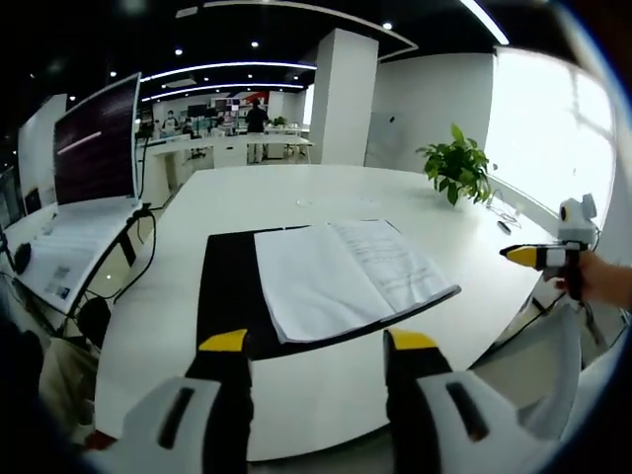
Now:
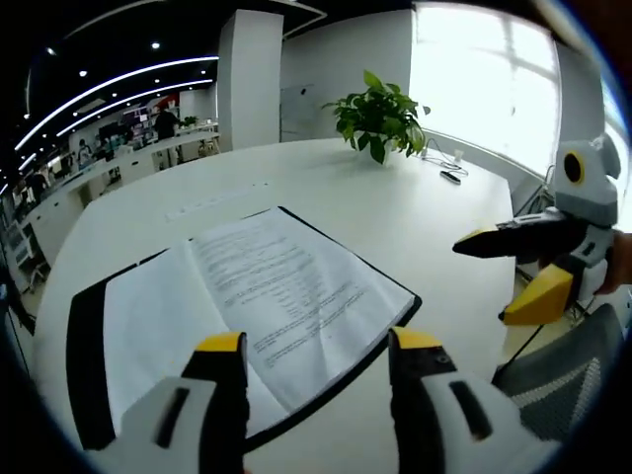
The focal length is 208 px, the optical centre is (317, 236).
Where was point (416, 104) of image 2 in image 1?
[487, 161]
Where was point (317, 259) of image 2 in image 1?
[410, 254]
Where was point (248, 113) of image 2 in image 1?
[340, 129]
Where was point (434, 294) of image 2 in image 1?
[469, 290]
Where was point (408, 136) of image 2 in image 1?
[477, 187]
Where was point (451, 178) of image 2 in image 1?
[505, 228]
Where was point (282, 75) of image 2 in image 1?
[373, 99]
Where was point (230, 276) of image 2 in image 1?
[362, 249]
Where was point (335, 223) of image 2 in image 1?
[419, 238]
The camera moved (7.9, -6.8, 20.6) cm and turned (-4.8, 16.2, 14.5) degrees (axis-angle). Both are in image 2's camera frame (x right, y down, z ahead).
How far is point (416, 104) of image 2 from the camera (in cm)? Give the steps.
Same point in image 1: (487, 161)
Lens distortion: too large to triangulate
Depth ≈ 59.4 cm
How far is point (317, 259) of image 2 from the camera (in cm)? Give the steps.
Same point in image 1: (410, 254)
Lens distortion: too large to triangulate
Depth ≈ 27.7 cm
